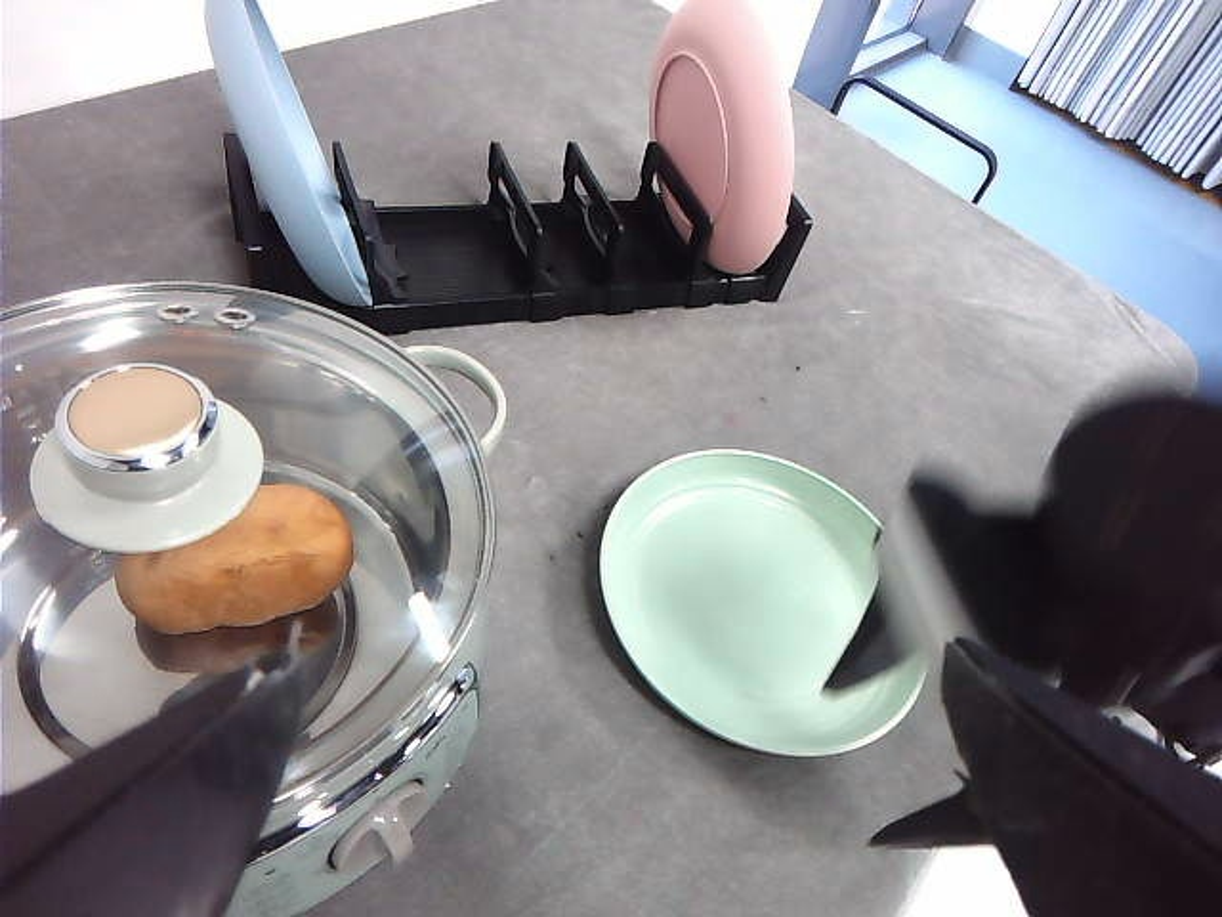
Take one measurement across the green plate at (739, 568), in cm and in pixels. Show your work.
Physical size ~ 20.0 cm
Edges: (707, 451), (803, 756)
Size in the image = sqrt((803 - 707)**2 + (756 - 451)**2) = 320 px
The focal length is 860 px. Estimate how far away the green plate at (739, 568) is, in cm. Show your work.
Depth = focal length * physical size / size in the image = 860 * 20.0 / 320 = 53.8 cm
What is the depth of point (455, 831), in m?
0.405
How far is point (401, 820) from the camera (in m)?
0.309
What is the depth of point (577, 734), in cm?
44.9
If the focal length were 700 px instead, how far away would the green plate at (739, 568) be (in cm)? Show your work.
Depth = focal length * physical size / size in the image = 700 * 20.0 / 320 = 43.8 cm
